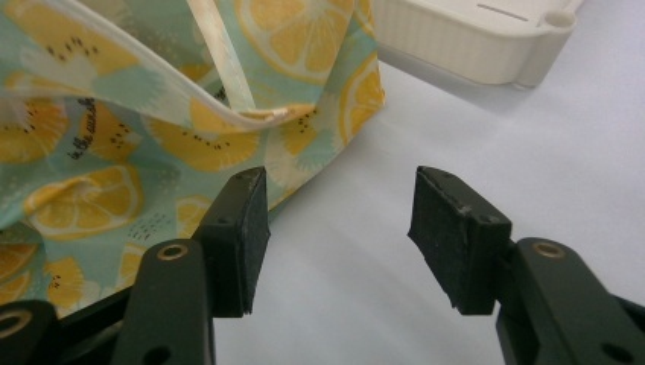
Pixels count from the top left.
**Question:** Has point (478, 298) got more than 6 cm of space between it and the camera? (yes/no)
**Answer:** yes

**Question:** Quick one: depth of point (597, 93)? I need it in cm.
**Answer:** 18.2 cm, roughly.

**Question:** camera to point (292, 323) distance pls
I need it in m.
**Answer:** Its depth is about 0.140 m.

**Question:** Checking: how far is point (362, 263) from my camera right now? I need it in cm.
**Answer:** Estimated at 14.9 cm.

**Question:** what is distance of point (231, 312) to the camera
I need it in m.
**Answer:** Close to 0.072 m.

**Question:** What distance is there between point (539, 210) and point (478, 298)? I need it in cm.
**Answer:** My estimate is 9.8 cm.

